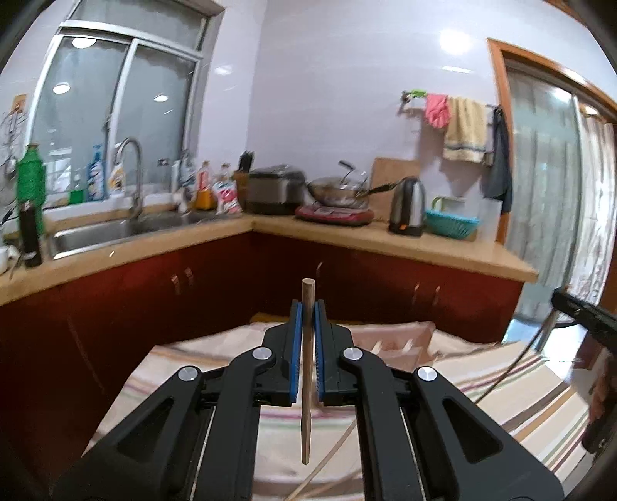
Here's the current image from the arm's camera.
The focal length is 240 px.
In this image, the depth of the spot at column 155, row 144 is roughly 109.2 centimeters.
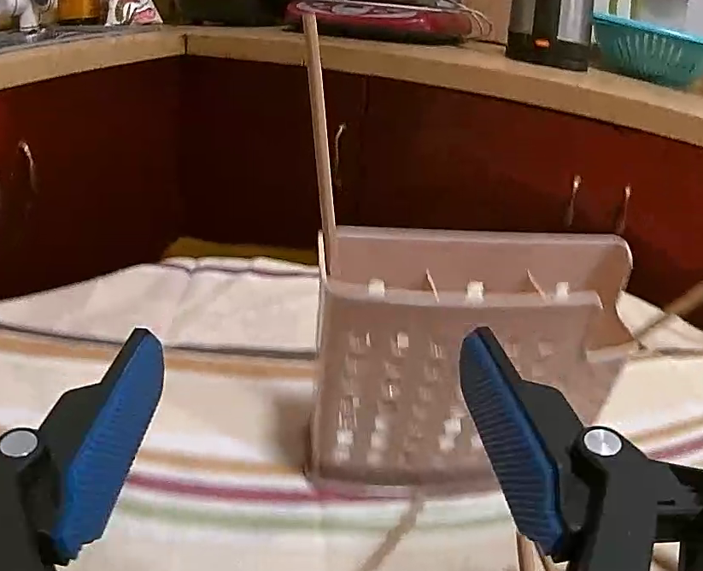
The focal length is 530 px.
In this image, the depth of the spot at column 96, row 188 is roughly 75.6 centimeters.
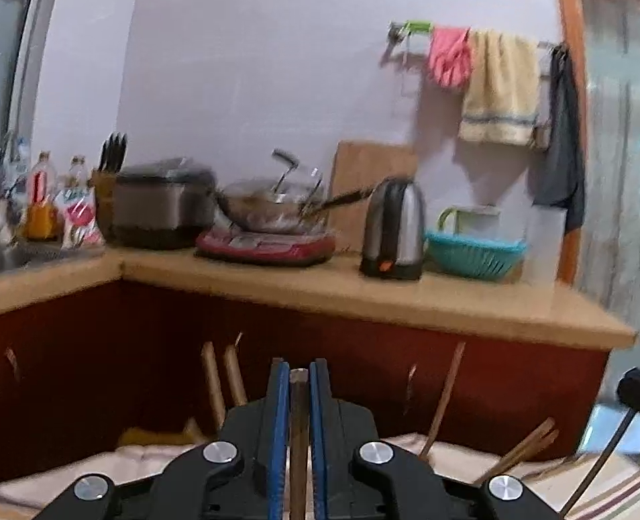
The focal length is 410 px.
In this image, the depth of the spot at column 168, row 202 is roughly 101.4 centimeters.
